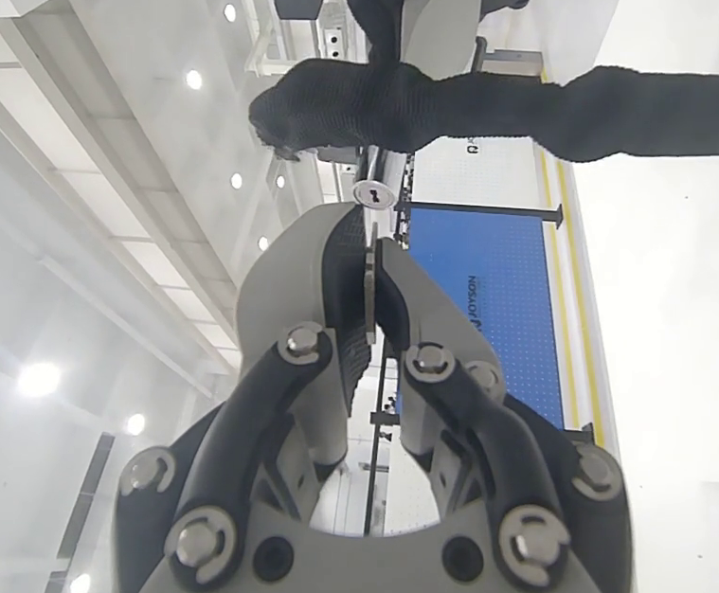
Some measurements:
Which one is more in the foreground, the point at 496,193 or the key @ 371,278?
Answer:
key @ 371,278
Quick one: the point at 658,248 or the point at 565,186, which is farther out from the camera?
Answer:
point at 565,186
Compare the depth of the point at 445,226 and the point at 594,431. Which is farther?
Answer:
point at 445,226
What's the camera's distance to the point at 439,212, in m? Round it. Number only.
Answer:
3.1
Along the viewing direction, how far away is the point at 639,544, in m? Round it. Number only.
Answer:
0.5
